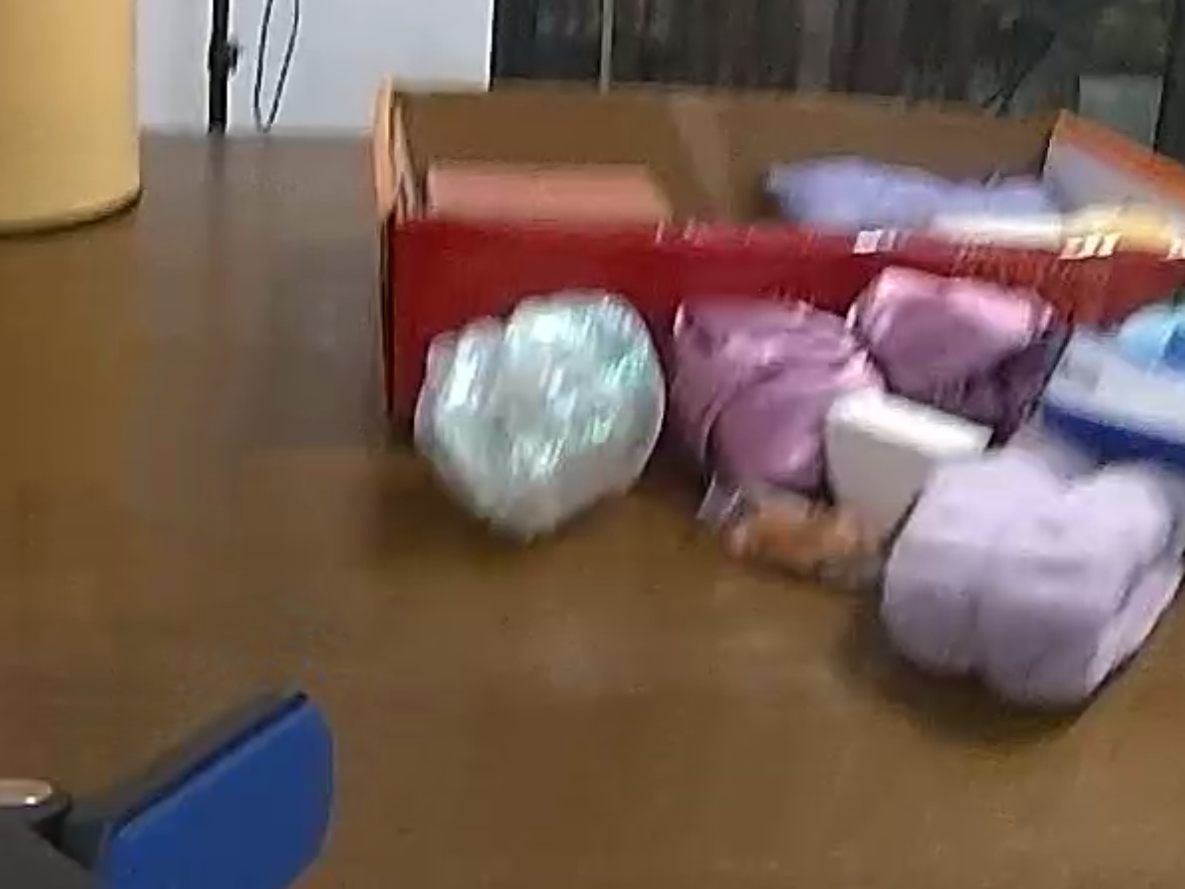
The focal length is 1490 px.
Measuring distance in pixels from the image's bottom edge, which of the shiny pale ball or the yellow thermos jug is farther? the yellow thermos jug
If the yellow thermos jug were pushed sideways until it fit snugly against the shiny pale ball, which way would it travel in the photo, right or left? right
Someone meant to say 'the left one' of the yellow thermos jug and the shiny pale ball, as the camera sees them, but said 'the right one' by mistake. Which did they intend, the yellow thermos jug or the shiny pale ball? the yellow thermos jug
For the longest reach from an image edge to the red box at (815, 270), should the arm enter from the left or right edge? left
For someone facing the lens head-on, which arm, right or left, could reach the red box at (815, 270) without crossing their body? left
